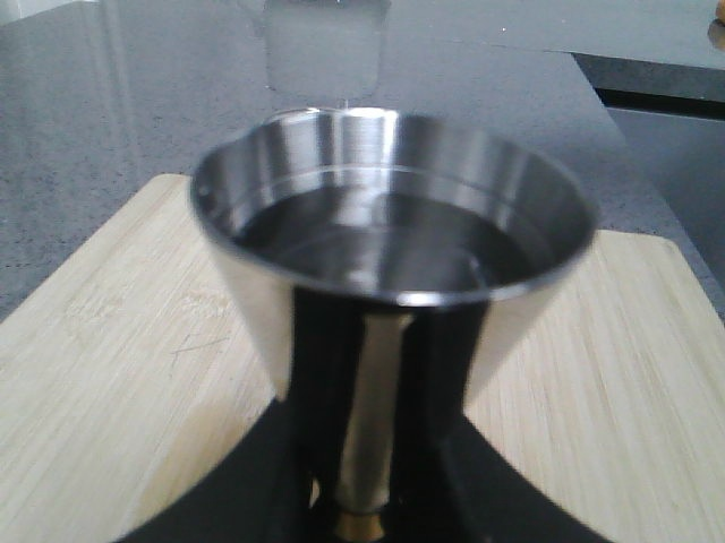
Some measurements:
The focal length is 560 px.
(1) Give me the direct distance from the spot at (x=99, y=483) to the jigger at pixel (x=391, y=259). Measure in centimetres. Just the number.
Solution: 12.0
(2) Which one is closer to the lens, the jigger at pixel (x=391, y=259) or the spot at (x=86, y=143), in this image?
Solution: jigger at pixel (x=391, y=259)
(3) I'm wondering how far the spot at (x=76, y=194) is from the spot at (x=534, y=432). Measure in centimetres. Just the number.
Solution: 27.2
(4) How far away from the viewer does the spot at (x=534, y=432) sit in centimetres? Just the number.
Solution: 17.9
(5) Find the depth of the spot at (x=69, y=91). Measure in centimetres. Just the number.
Solution: 44.9
